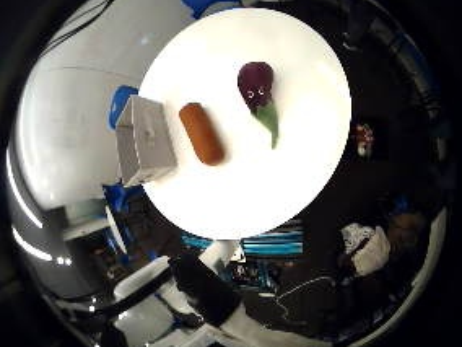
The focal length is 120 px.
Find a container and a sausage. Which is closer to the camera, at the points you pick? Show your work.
Container: pixel (145, 140), depth ≈ 36.9 cm
Sausage: pixel (202, 132), depth ≈ 31.5 cm
Compare the depths: 31.5 < 36.9
Closer: sausage
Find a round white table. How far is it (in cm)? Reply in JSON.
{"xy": [241, 209], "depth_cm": 36.9}
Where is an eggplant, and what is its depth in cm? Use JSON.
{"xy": [257, 93], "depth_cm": 24.6}
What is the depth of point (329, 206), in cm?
68.1
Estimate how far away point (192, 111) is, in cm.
32.5
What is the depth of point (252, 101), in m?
0.260
